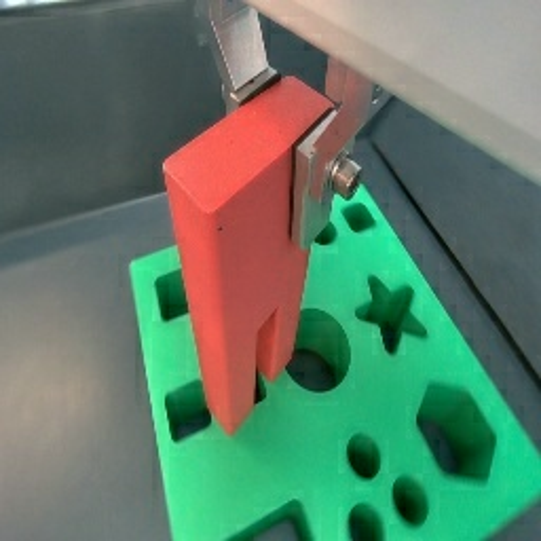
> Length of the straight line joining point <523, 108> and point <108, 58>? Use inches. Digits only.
13.5
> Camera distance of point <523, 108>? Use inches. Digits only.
2.3
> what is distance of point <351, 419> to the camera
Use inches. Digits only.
8.7
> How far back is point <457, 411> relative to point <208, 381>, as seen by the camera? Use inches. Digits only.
2.3
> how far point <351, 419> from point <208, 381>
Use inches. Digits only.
4.0
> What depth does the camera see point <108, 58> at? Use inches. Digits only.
12.2
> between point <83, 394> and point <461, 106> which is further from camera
point <83, 394>
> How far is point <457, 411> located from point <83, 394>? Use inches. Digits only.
11.7
